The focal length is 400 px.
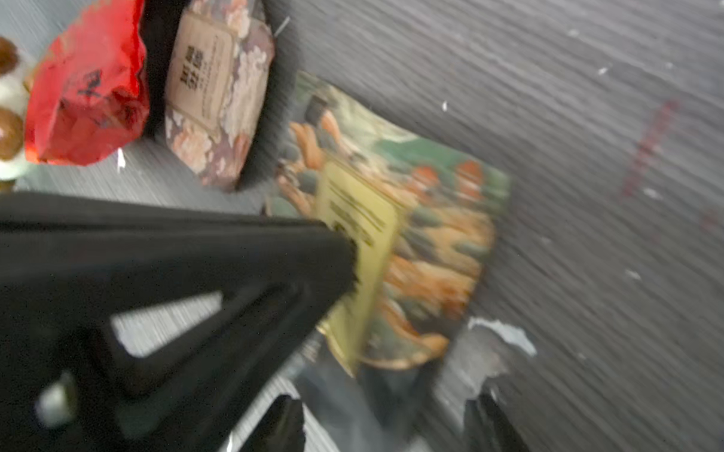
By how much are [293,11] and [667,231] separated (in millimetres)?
116

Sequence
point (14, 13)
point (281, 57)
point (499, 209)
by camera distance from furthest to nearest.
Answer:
point (14, 13), point (281, 57), point (499, 209)

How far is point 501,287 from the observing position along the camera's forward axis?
91 millimetres

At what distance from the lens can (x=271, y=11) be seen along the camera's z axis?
132 millimetres

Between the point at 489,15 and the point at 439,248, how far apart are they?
52 millimetres

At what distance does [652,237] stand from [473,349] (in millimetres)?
45

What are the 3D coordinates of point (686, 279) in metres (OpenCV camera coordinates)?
(0.058, 0.009, 0.069)

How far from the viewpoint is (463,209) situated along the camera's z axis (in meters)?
0.093

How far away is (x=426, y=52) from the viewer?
0.319ft

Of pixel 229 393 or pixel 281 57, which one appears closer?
pixel 229 393

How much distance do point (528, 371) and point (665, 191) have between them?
0.146ft

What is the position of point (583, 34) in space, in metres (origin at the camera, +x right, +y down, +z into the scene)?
(0.045, -0.036, 0.075)

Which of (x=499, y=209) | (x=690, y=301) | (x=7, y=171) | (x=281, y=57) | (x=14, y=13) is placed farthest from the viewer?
(x=14, y=13)

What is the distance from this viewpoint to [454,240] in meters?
0.095

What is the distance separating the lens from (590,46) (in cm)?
7.4

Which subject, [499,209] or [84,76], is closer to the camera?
[499,209]

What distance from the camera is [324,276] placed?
101mm

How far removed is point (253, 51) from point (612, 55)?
0.332 feet

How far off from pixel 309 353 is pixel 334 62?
0.082 metres

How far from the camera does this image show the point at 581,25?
75mm

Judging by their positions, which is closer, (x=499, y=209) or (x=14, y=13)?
(x=499, y=209)

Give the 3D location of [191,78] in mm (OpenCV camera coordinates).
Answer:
(-62, -51, 149)

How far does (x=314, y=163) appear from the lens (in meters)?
0.122
